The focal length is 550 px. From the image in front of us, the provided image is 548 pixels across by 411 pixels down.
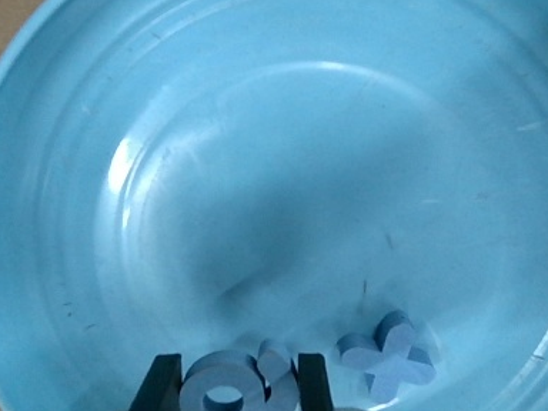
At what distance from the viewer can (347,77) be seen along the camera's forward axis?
0.498ft

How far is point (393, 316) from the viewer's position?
0.565ft

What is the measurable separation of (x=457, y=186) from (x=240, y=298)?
7.4 centimetres

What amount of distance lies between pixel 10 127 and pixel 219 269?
7.2 centimetres

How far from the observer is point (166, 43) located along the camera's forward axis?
14.6 cm

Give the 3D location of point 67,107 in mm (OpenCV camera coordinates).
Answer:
(-56, -27, 149)

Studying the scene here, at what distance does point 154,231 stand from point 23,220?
37 mm

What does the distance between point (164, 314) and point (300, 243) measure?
5.0 centimetres

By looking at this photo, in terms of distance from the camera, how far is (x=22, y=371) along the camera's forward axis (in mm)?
167

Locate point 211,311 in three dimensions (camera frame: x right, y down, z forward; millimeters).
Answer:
(-20, 34, 176)

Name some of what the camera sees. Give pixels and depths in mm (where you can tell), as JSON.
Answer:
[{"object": "blue plate", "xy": [314, 80], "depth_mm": 152}, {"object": "round blue letter", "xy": [226, 393]}]

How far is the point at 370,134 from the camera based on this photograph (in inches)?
6.15

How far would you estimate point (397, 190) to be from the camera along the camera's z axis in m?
0.161

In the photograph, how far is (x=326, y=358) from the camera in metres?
0.180

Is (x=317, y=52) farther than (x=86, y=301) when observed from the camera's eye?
No

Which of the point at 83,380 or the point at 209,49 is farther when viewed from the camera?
the point at 83,380

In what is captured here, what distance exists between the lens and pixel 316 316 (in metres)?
0.175
